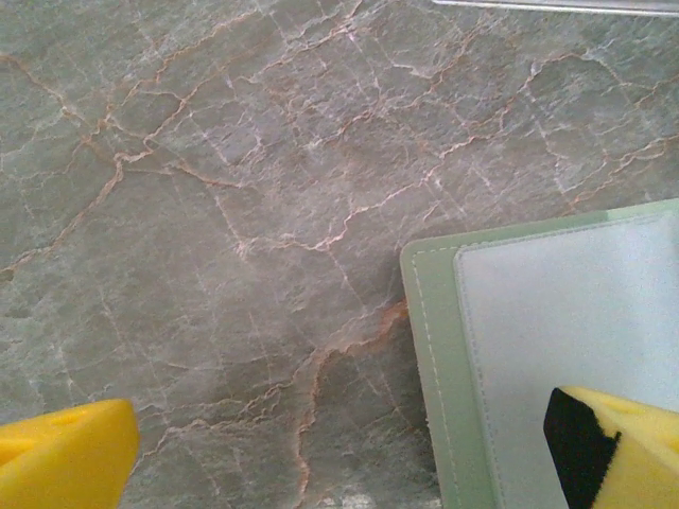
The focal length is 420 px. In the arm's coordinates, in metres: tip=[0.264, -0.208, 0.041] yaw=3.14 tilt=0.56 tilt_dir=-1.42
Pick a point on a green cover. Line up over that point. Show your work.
Green cover: at (465, 477)
Going straight down, the gripper lands at: (351, 382)
Offset right in the picture ≈ 0.031 m
Offset up in the picture ≈ -0.025 m
Picture right, in the arm's axes = (cos(yaw), sin(yaw)) = (cos(3.14), sin(3.14)) = (-1.000, 0.002)
Picture up, in the arm's axes = (-sin(yaw), cos(yaw)) = (-0.002, -1.000)
Move = offset right × picture right + offset up × picture up = 0.031 × (-1.000, 0.002) + (-0.025) × (-0.002, -1.000) = (-0.031, 0.025) m
Goal = tip + move = (0.264, -0.208) + (-0.031, 0.025) = (0.233, -0.183) m
Distance to move = √((-0.031)² + 0.025²) = 0.040 m
Lined up before moving (within 0.02 m)? 0.040 ≥ 0.02, so no
